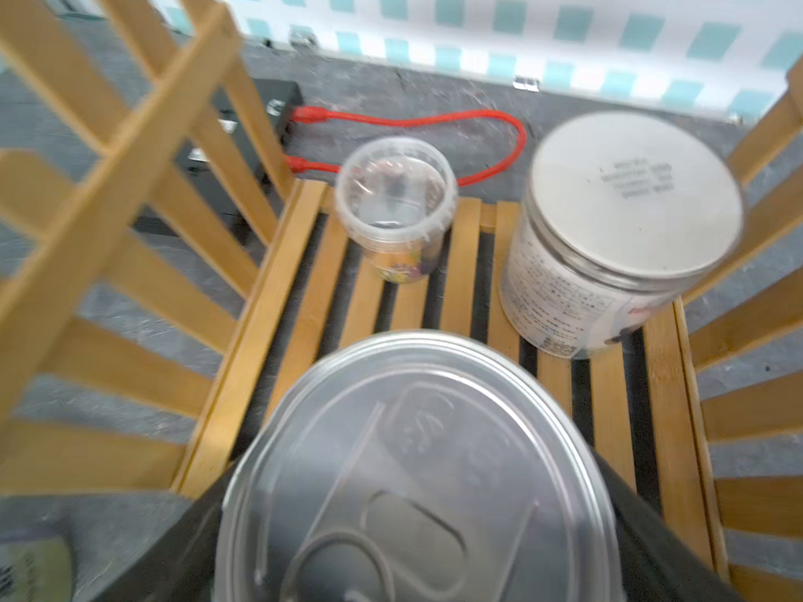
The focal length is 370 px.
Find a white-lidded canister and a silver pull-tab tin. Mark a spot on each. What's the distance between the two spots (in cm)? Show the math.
White-lidded canister: pixel (629, 218), depth ≈ 15.2 cm
Silver pull-tab tin: pixel (418, 463), depth ≈ 7.8 cm
Difference across the image ≈ 10.6 cm
Depth difference = 15.2 - 7.8 = 7.4 cm
Total distance = √(difference across the image² + depth difference²) = √(10.6² + 7.4²) = 12.9 cm
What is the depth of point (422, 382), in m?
0.08
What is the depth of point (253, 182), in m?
0.24
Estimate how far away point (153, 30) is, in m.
0.16
